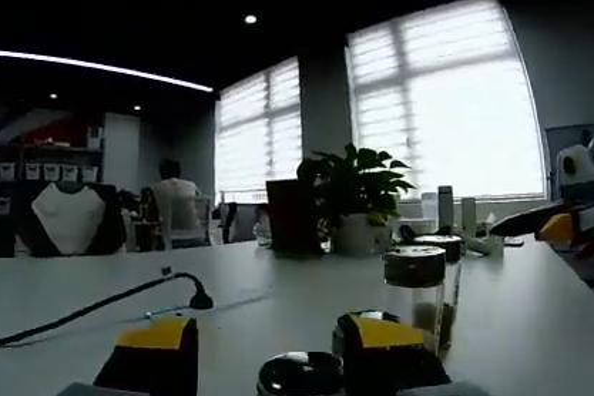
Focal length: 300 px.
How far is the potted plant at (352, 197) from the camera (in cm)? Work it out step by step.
Actual size ≈ 30.9 cm
Edge pixels: (319, 214), (403, 174)
Size in the image = √((403 − 319)² + (214 − 174)²) = 93 px
Depth = focal length × actual size ÷ size in the image = 300 × 30.9 ÷ 93 = 99.7 cm
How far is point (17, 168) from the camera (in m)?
3.313
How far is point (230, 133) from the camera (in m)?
4.286
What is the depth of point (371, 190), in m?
0.939
